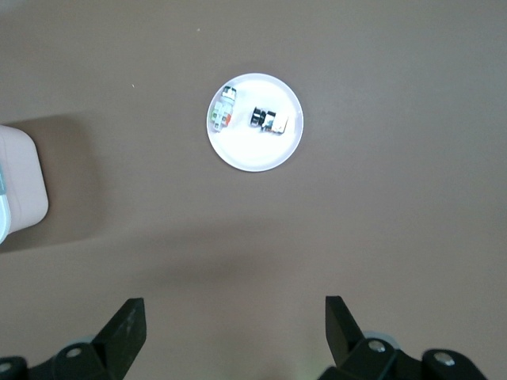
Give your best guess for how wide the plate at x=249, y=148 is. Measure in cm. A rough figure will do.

roughly 18 cm

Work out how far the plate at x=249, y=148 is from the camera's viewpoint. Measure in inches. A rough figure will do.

roughly 24 in

